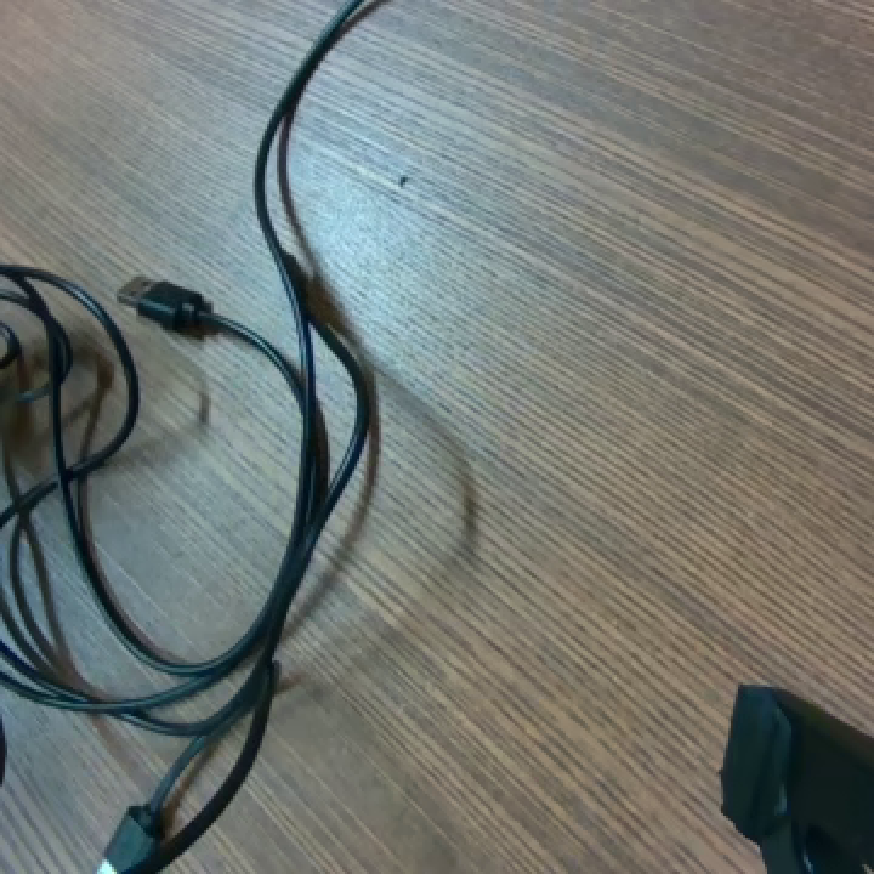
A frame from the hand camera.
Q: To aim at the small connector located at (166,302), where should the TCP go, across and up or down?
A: Left by 72 mm, up by 2 mm.
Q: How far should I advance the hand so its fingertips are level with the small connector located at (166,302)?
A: 188 mm.
